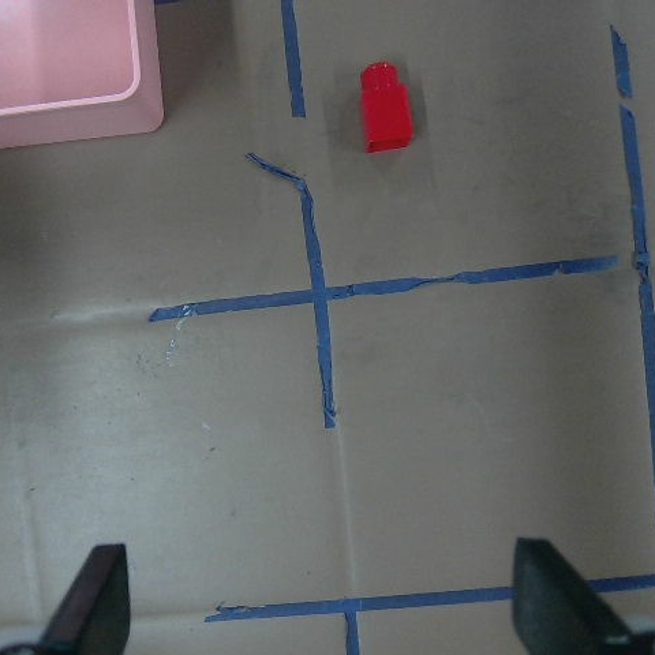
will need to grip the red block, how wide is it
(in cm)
roughly 3.5 cm
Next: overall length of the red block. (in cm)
roughly 6.2 cm
